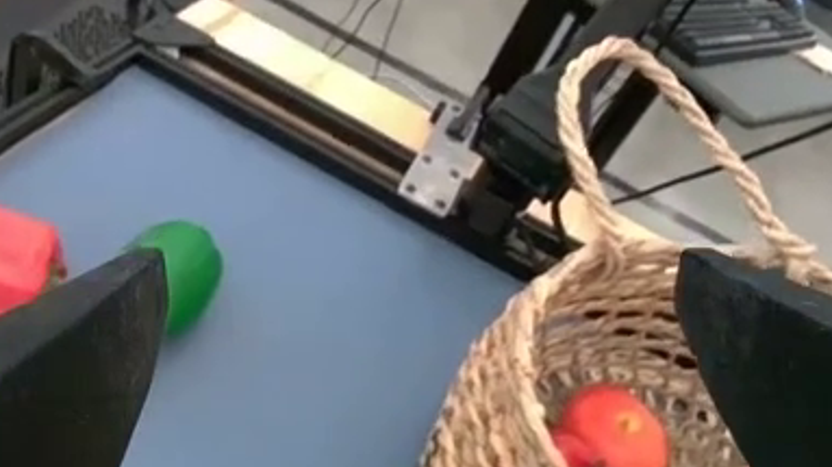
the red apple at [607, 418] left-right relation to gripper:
Right
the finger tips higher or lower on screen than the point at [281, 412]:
Higher
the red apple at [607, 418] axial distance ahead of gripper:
276 millimetres
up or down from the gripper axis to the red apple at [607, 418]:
Down
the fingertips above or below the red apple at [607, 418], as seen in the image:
Above
